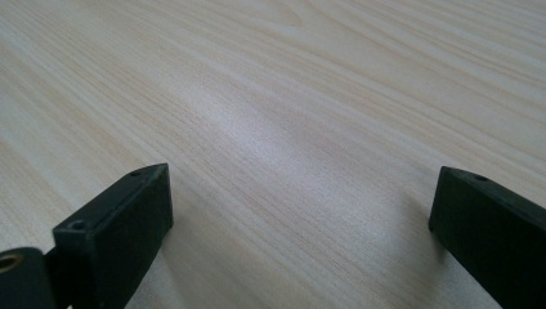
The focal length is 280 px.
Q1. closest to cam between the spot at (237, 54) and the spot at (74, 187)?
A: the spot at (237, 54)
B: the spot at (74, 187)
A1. B

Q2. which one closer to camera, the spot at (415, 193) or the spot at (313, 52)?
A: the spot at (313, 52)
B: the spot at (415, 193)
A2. B

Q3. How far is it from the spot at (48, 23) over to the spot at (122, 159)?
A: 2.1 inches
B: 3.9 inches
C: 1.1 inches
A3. B

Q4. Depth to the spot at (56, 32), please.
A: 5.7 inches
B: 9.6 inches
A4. A

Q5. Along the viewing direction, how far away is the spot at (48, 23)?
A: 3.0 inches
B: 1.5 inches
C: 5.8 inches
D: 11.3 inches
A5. C

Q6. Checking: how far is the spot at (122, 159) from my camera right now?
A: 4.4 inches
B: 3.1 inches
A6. A

